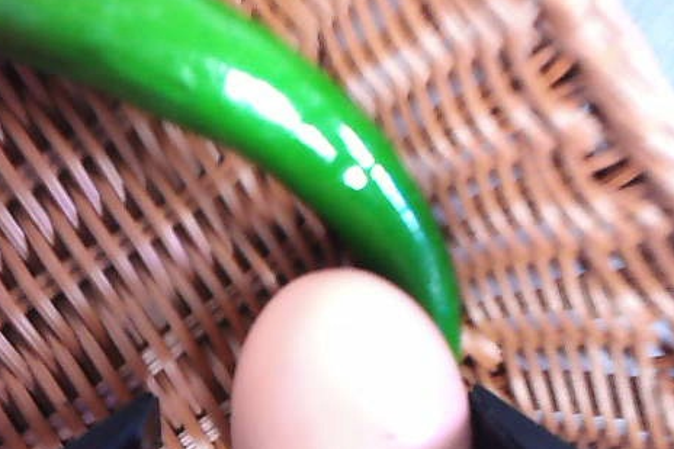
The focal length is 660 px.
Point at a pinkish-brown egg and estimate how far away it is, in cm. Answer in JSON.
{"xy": [349, 438], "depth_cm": 10.2}
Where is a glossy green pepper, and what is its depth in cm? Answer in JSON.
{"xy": [205, 58], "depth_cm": 10.9}
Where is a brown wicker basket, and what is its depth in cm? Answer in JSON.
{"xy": [58, 265], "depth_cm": 13.2}
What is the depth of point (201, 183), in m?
0.140
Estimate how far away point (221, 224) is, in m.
0.142
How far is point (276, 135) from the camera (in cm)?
11.6
